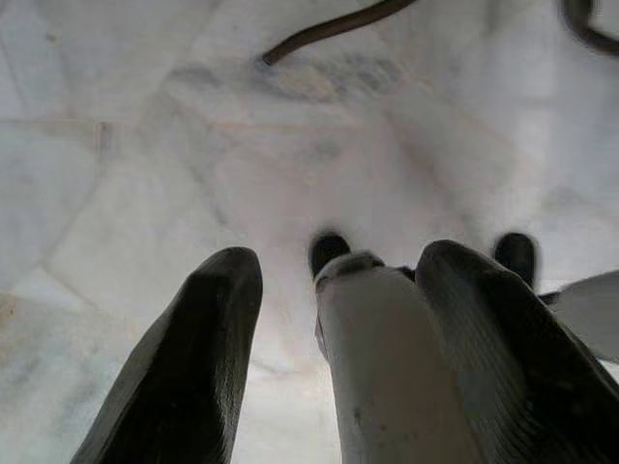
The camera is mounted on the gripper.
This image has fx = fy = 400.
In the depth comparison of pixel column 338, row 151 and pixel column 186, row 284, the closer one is pixel column 186, row 284.
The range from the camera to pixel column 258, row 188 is 0.661 meters.
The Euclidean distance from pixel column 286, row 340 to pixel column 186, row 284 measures 0.606 meters.
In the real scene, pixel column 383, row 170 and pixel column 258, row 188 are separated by 0.209 meters, point to point.
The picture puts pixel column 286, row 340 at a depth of 0.656 meters.
